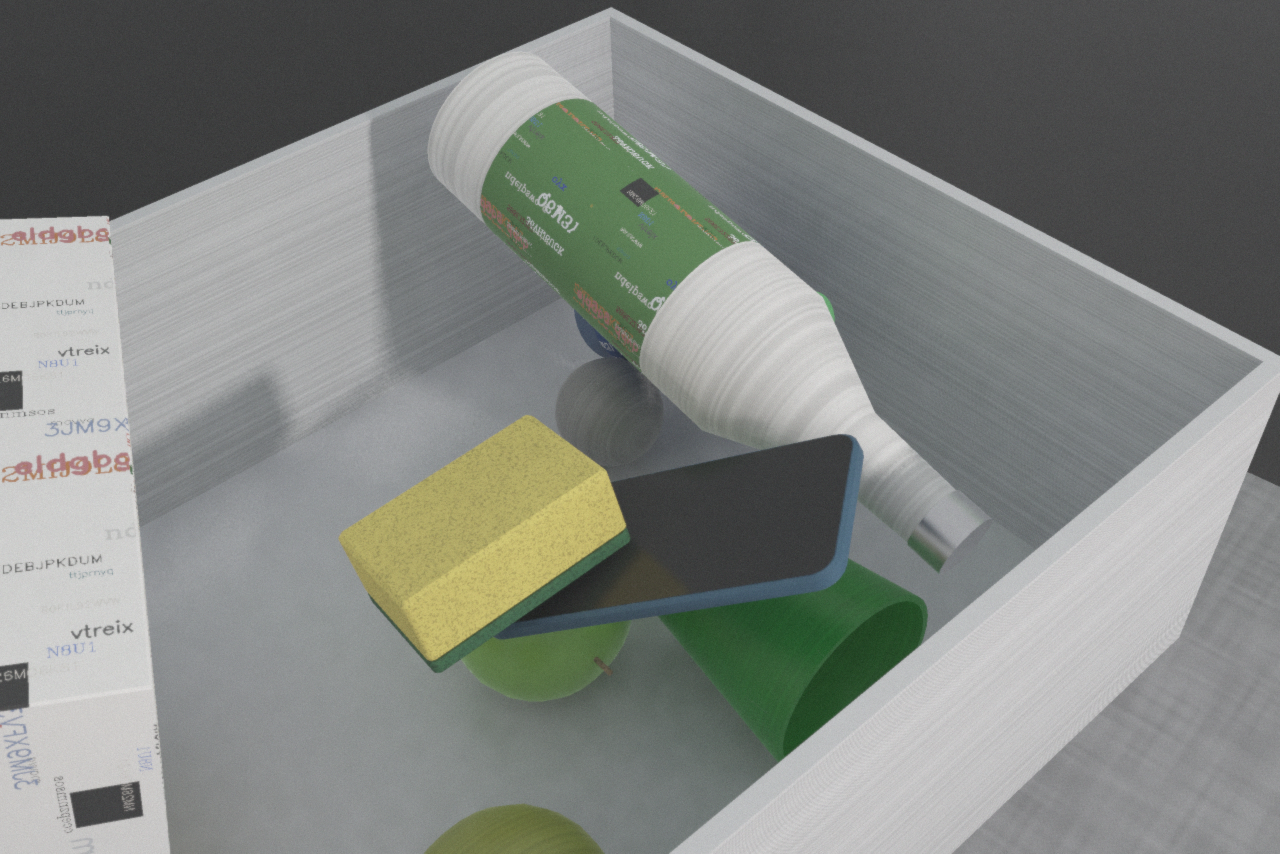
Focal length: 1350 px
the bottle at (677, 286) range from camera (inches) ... 21.8
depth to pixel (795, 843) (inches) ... 16.4
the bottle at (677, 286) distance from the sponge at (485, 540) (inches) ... 5.4
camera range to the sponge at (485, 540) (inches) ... 19.3
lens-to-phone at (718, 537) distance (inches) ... 19.7
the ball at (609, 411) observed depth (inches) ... 26.7
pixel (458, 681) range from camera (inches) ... 24.4
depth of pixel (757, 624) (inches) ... 21.4
